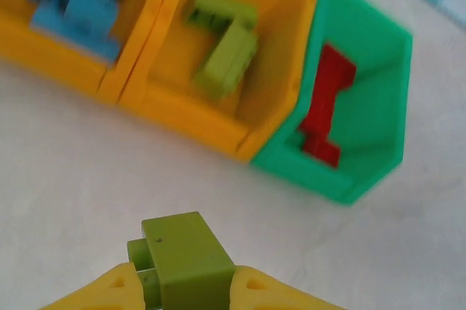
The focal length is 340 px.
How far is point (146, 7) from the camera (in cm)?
22.2
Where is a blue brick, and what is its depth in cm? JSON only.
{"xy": [47, 17], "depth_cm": 23.9}
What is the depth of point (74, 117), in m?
0.270
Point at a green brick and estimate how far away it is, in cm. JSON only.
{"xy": [212, 10], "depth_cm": 29.9}
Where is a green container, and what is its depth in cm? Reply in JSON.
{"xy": [367, 131], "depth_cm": 33.1}
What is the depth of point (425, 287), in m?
0.397
